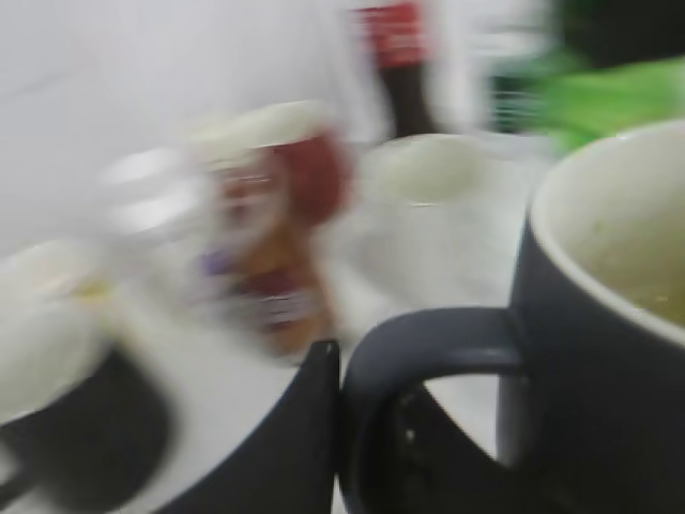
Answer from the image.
the black mug at pixel (74, 427) observed depth:
25.5cm
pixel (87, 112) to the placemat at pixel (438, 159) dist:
not in the image
pixel (153, 38) depth estimate:
46.9cm
measured depth of pixel (87, 199):
49.2cm
cup visible:
yes
